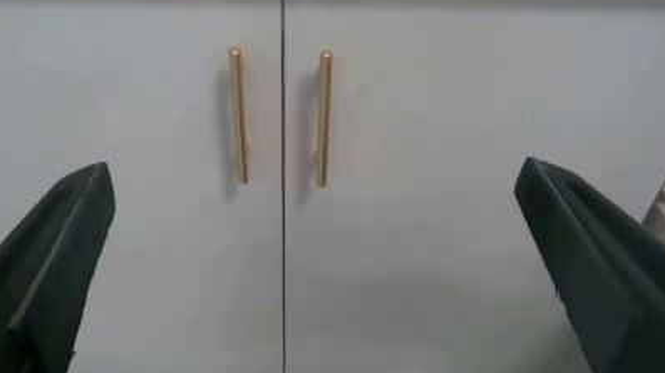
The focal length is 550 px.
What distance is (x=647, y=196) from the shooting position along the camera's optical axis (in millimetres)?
637

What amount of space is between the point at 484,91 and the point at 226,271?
1.241ft

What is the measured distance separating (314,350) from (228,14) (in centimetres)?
52.6

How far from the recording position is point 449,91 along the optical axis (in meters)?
0.545

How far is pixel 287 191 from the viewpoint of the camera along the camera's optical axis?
2.032 ft

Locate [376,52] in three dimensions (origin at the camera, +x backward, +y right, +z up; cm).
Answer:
(-51.6, 3.8, 12.3)

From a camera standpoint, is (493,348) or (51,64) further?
(493,348)

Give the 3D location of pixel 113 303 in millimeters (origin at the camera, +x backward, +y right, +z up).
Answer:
(-725, -304, -162)

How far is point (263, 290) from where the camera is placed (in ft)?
2.376

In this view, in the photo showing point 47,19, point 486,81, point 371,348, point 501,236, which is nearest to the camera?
point 47,19

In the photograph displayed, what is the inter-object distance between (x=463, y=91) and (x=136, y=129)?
32.9 centimetres

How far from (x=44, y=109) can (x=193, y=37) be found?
17.8 cm

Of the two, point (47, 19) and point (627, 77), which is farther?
point (627, 77)

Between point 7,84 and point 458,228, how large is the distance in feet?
1.678

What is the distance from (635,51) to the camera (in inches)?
20.65

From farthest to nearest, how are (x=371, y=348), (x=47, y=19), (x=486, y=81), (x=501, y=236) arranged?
(x=371, y=348) → (x=501, y=236) → (x=486, y=81) → (x=47, y=19)

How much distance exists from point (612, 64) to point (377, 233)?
29.4 centimetres

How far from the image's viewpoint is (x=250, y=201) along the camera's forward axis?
2.051 ft

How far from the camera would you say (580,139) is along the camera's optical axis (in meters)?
0.586

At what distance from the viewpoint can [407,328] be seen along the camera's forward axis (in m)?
0.784

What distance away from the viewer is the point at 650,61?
531 millimetres

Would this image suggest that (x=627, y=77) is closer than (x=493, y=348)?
Yes

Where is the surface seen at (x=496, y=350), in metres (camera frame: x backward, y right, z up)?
(-0.821, 0.237, -0.241)
